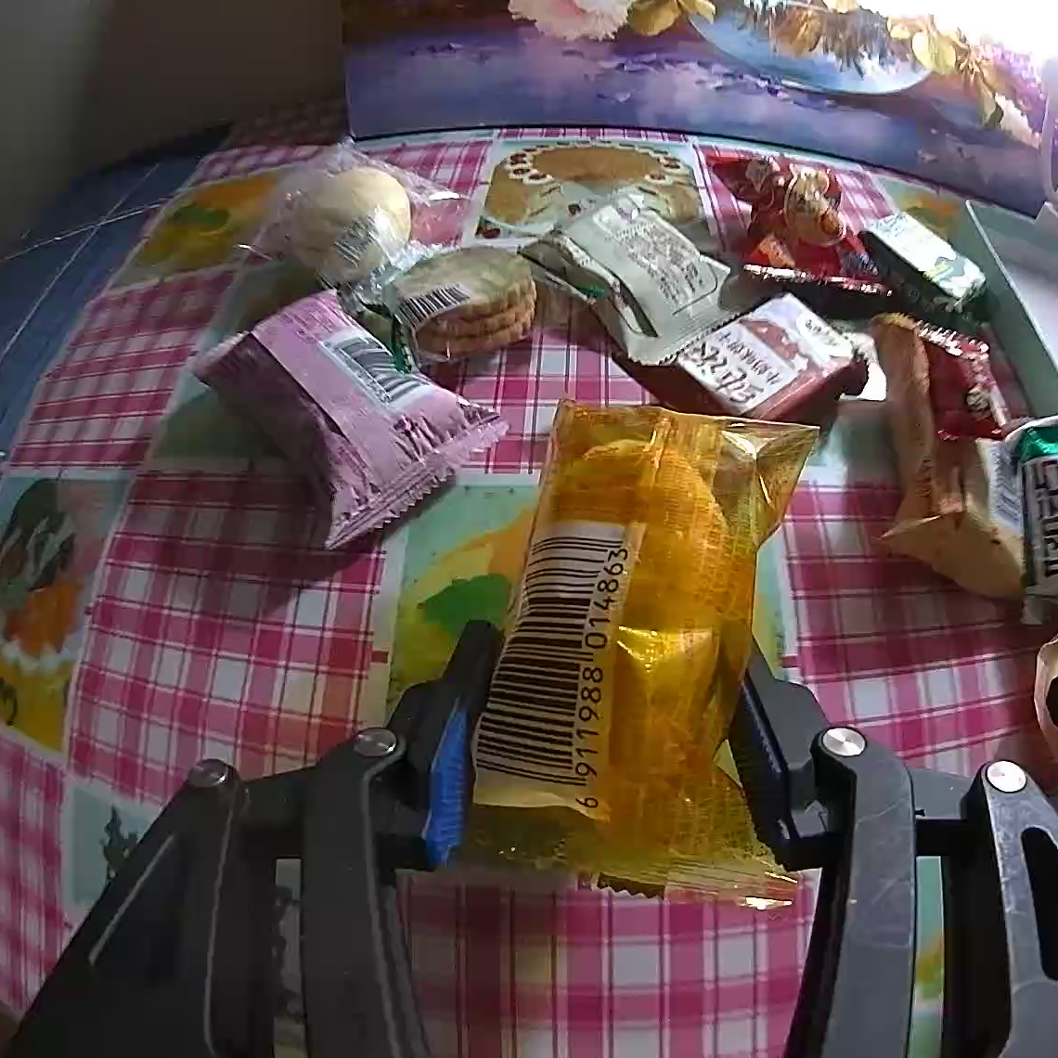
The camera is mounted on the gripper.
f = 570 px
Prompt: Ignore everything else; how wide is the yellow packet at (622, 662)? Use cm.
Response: 4.5 cm

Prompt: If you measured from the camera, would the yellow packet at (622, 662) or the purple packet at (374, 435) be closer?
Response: the yellow packet

